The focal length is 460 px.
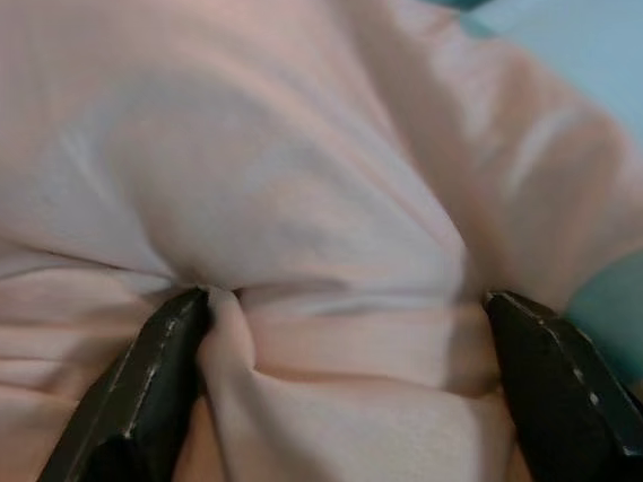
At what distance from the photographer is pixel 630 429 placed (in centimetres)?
6.5

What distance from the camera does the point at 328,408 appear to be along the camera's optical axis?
7.8 centimetres

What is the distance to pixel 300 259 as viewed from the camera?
92 millimetres

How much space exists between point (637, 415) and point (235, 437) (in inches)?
2.47

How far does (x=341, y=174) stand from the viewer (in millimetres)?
93

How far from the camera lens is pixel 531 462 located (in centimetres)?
8.1

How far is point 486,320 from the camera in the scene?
0.104 metres

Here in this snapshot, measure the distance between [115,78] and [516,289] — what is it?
0.311ft

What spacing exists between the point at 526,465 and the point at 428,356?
26mm

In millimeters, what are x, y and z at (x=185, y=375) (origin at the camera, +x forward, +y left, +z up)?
(86, 25, -25)

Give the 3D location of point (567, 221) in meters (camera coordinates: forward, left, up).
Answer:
(0.097, -0.052, 0.004)

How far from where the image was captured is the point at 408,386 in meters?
0.087

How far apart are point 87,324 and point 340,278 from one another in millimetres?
53

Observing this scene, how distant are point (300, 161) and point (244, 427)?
0.050 metres

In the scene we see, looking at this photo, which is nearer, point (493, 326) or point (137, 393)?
point (137, 393)

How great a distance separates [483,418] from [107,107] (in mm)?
91

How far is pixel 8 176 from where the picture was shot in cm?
8.4

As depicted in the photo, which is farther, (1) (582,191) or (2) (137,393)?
(1) (582,191)

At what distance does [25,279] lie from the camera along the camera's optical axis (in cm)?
9.1

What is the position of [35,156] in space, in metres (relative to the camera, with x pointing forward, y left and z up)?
(0.084, 0.052, 0.016)
